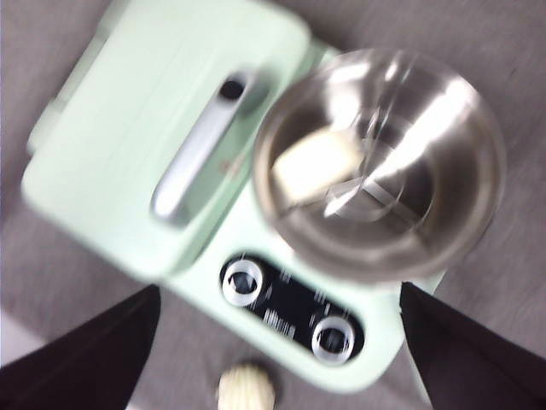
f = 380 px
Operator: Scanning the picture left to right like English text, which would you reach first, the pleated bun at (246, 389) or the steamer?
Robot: the pleated bun
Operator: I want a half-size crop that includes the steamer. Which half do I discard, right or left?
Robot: left
